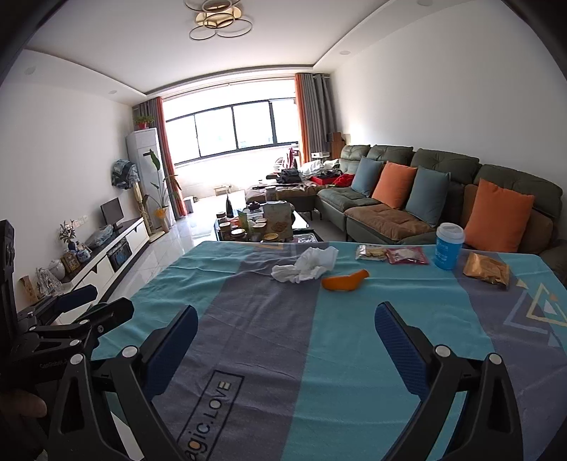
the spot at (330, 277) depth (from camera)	37 cm.
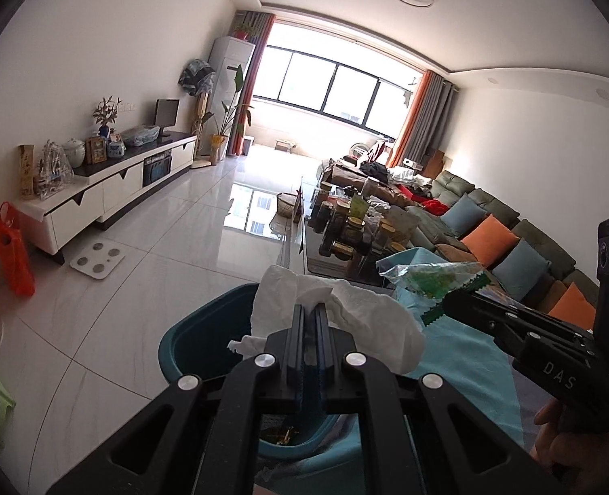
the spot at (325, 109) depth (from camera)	443 cm.
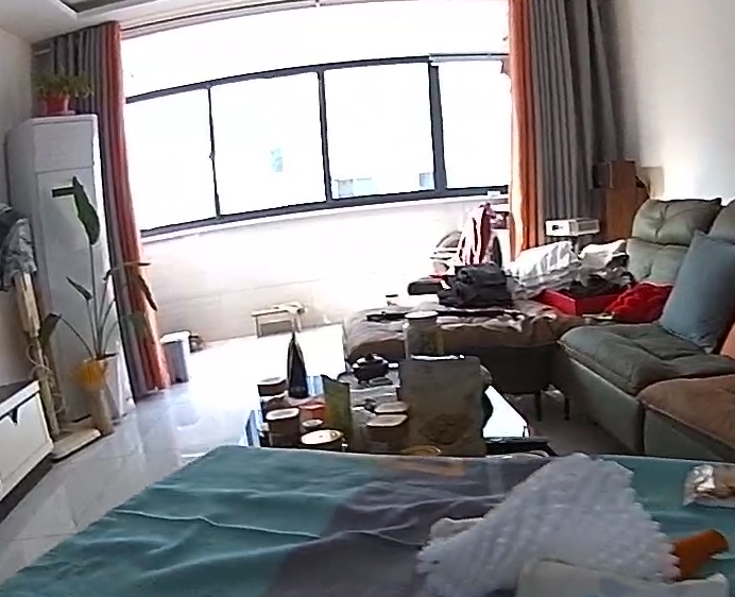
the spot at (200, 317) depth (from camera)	532 cm.
